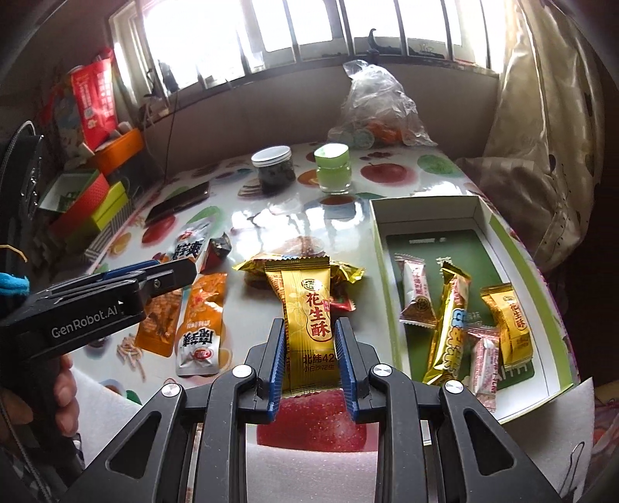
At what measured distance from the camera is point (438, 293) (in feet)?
0.650

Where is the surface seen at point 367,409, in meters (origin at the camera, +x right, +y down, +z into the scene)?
(0.018, 0.046, 0.063)

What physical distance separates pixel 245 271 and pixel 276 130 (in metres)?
0.478

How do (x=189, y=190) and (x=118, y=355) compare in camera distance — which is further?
(x=189, y=190)

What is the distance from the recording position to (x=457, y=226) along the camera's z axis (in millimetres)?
252

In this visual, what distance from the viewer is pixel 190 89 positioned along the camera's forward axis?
0.494 metres

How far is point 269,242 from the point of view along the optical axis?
0.983ft

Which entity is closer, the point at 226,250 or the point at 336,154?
the point at 226,250

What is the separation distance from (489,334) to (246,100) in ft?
2.279

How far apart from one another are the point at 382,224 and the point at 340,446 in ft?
0.779

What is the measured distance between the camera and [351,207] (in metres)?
0.320

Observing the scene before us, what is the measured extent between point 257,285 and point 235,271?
43mm

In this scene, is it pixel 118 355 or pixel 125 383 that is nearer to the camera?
pixel 125 383

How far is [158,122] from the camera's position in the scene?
1.755 feet

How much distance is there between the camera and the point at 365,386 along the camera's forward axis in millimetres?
71

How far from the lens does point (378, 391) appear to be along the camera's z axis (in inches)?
2.76

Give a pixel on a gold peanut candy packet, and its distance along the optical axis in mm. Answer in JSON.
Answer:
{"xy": [310, 325], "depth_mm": 112}

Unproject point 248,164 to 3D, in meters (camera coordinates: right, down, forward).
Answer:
(-0.146, -0.239, 0.530)
